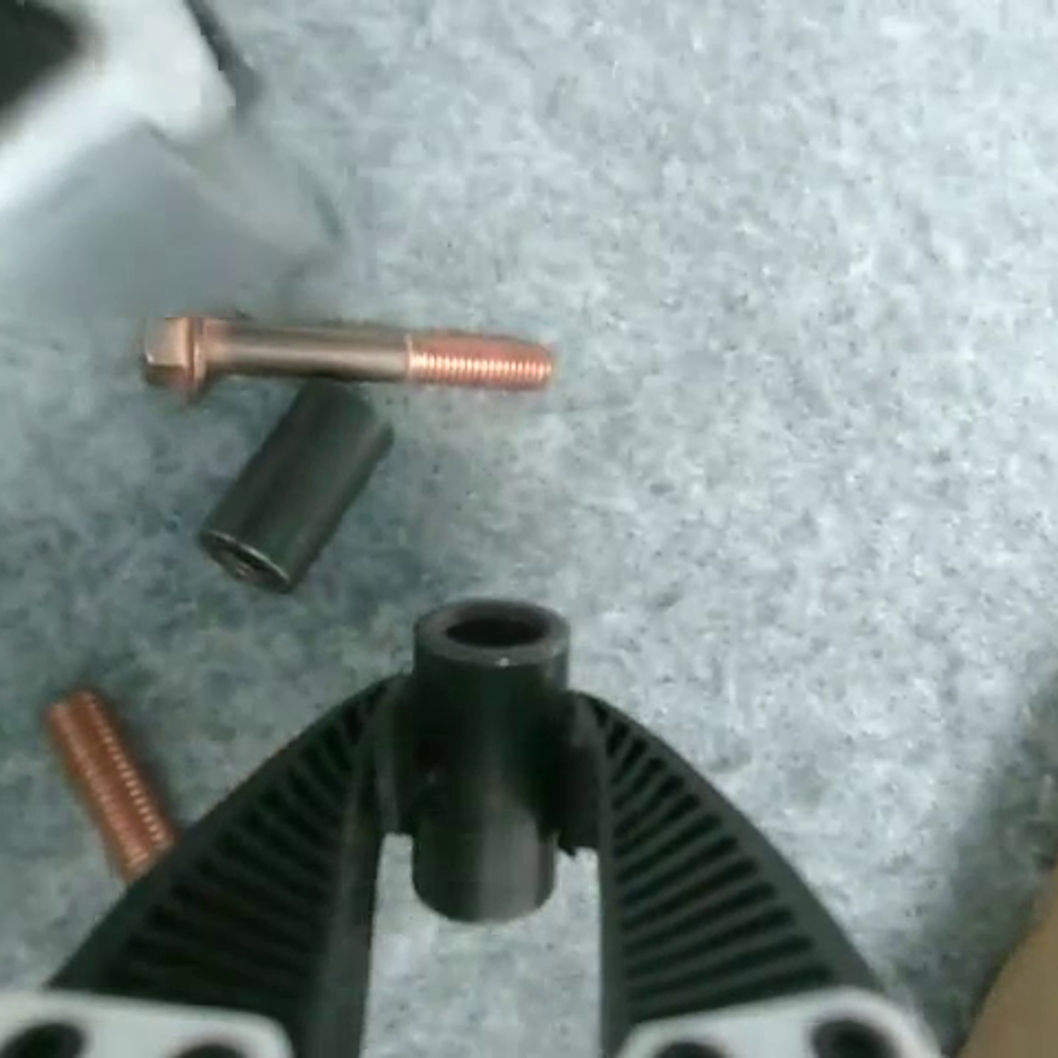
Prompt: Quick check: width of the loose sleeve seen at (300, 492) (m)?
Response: Close to 0.018m.

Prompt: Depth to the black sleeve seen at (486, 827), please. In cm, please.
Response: Maybe 11.8cm.

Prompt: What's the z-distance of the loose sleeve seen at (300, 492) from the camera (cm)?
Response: About 16.2cm from the camera.

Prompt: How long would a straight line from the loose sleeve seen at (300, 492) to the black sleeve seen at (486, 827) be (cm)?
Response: It comes to 6.9cm.

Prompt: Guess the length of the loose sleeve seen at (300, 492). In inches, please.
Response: Best guess, 1.5in.

